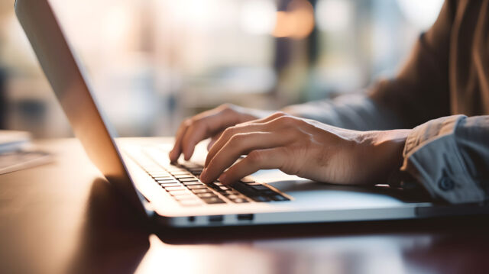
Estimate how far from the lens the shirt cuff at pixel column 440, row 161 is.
In camera coordinates, the shirt cuff at pixel column 440, row 161 has a depth of 56.0 centimetres.
